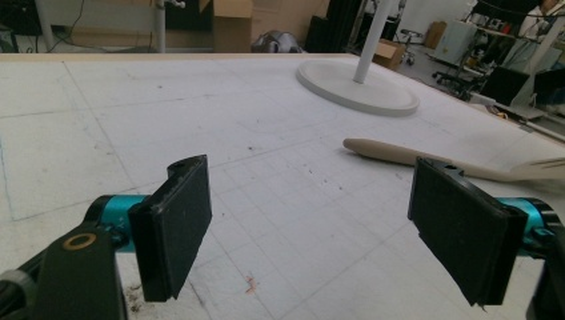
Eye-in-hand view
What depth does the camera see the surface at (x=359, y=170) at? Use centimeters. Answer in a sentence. The depth of the surface at (x=359, y=170) is 27.2 centimeters.
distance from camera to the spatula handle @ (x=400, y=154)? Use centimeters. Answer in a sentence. Seen from the camera, the spatula handle @ (x=400, y=154) lies at a depth of 28.9 centimeters.
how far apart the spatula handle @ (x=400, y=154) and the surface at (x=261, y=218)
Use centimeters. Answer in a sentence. A straight line from the spatula handle @ (x=400, y=154) to the surface at (x=261, y=218) would be 16.9 centimeters long.
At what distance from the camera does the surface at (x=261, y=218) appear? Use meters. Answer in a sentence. The camera is separated from the surface at (x=261, y=218) by 0.196 meters.
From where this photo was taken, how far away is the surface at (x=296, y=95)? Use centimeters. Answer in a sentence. In camera coordinates, the surface at (x=296, y=95) has a depth of 40.3 centimeters.
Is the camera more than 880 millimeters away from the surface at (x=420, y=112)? no
